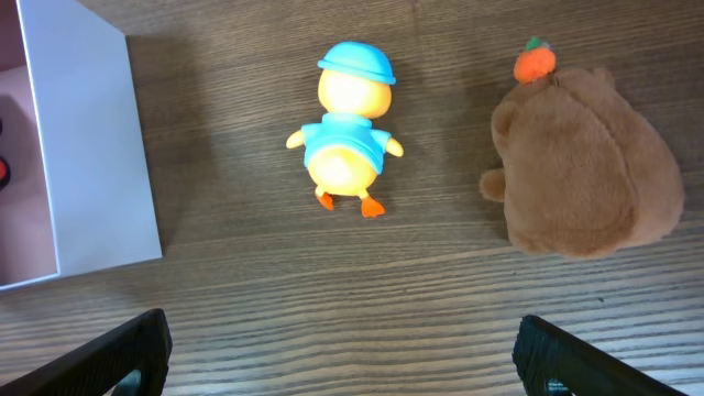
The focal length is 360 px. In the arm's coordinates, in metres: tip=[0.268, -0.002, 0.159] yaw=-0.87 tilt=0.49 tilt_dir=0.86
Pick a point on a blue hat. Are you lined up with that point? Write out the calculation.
Blue hat: pixel (353, 58)
Where the gripper would land: (369, 257)
Error right in the image ≈ -0.010 m
Error up in the image ≈ 0.131 m
Image right, in the arm's axes = (cos(yaw), sin(yaw)) = (cos(-0.87), sin(-0.87)) = (0.645, -0.764)
Image up, in the arm's axes = (-sin(yaw), cos(yaw)) = (0.764, 0.645)
Move = error right · image right + error up · image up = -0.010 · (0.645, -0.764) + 0.131 · (0.764, 0.645) = (0.094, 0.092) m
Goal = tip + move = (0.268, -0.002) + (0.094, 0.092) = (0.362, 0.090) m
Length of the move = √(0.094² + 0.092²) = 0.132 m
Lined up (within 0.02 m)? 0.132 ≥ 0.02, so no
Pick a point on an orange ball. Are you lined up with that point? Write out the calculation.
Orange ball: pixel (536, 62)
Where the gripper would land: (369, 257)
Error right in the image ≈ 0.102 m
Error up in the image ≈ 0.124 m
Image right, in the arm's axes = (cos(yaw), sin(yaw)) = (cos(-0.87), sin(-0.87)) = (0.645, -0.764)
Image up, in the arm's axes = (-sin(yaw), cos(yaw)) = (0.764, 0.645)
Move = error right · image right + error up · image up = 0.102 · (0.645, -0.764) + 0.124 · (0.764, 0.645) = (0.161, 0.002) m
Goal = tip + move = (0.268, -0.002) + (0.161, 0.002) = (0.429, 0.000) m
Length of the move = √(0.161² + 0.002²) = 0.161 m
Lined up (within 0.02 m)? 0.161 ≥ 0.02, so no
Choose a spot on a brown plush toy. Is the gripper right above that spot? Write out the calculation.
Brown plush toy: pixel (585, 186)
Where the gripper would land: (369, 257)
Error right in the image ≈ 0.109 m
Error up in the image ≈ 0.045 m
Image right, in the arm's axes = (cos(yaw), sin(yaw)) = (cos(-0.87), sin(-0.87)) = (0.645, -0.764)
Image up, in the arm's axes = (-sin(yaw), cos(yaw)) = (0.764, 0.645)
Move = error right · image right + error up · image up = 0.109 · (0.645, -0.764) + 0.045 · (0.764, 0.645) = (0.105, -0.054) m
Goal = tip + move = (0.268, -0.002) + (0.105, -0.054) = (0.373, -0.056) m
Length of the move = √(0.105² + (-0.054)²) = 0.118 m
Lined up (within 0.02 m)? 0.118 ≥ 0.02, so no
